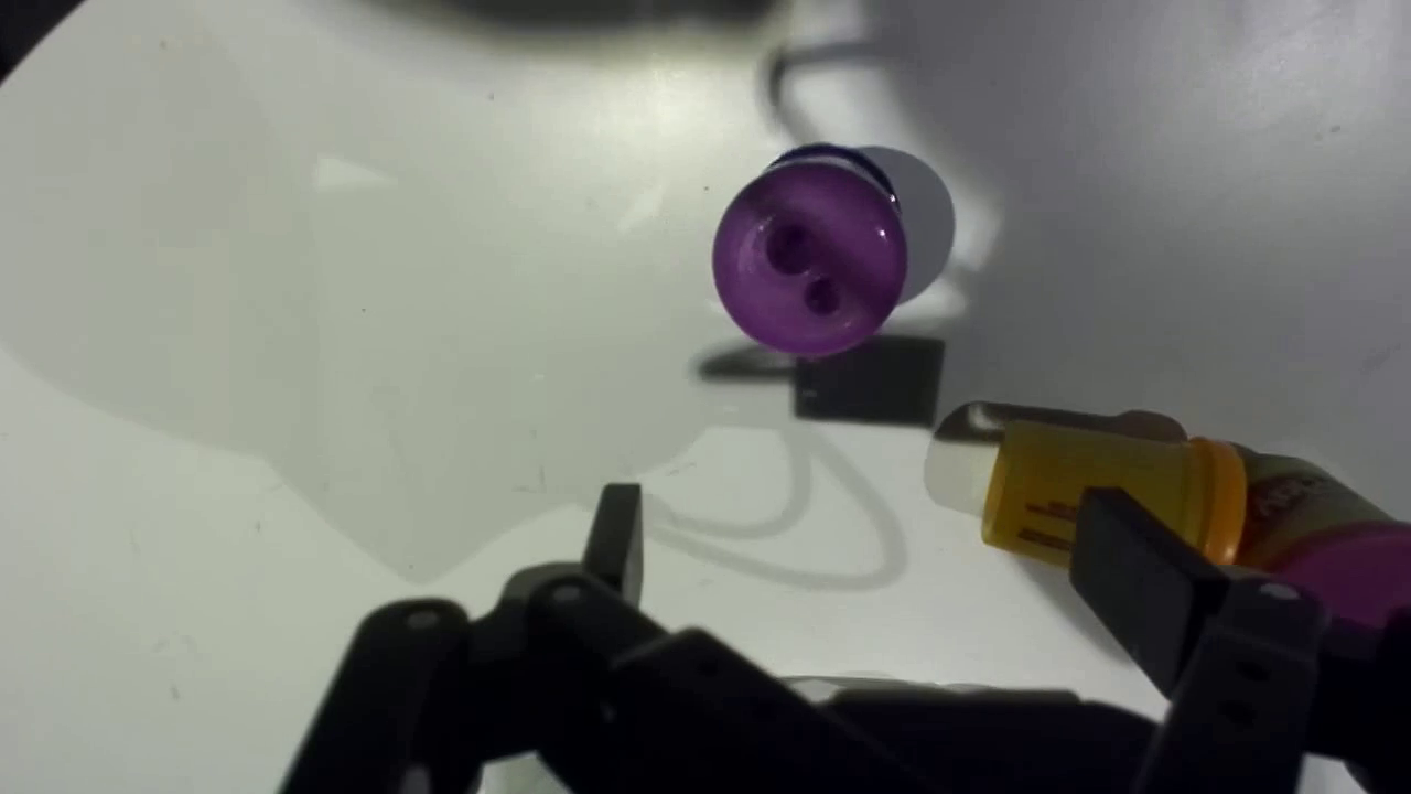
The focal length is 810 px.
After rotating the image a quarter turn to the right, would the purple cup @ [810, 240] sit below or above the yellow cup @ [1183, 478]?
above
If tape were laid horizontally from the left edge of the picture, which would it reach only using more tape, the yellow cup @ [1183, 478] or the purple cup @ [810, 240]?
the yellow cup
